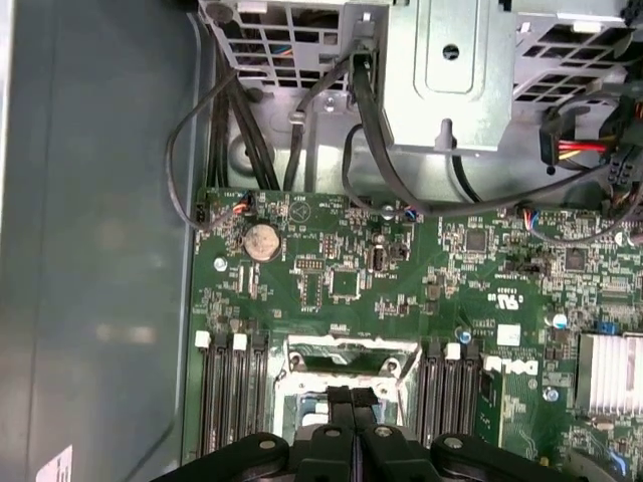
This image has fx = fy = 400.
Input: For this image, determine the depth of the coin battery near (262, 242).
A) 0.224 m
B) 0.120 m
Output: A) 0.224 m
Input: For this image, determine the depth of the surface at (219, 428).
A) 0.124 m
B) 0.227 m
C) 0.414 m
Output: B) 0.227 m
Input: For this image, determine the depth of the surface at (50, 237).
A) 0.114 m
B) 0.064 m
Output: A) 0.114 m
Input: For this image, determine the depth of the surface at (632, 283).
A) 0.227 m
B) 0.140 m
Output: A) 0.227 m
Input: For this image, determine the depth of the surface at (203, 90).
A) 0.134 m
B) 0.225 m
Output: B) 0.225 m
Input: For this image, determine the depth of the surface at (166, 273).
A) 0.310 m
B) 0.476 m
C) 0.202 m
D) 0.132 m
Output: C) 0.202 m
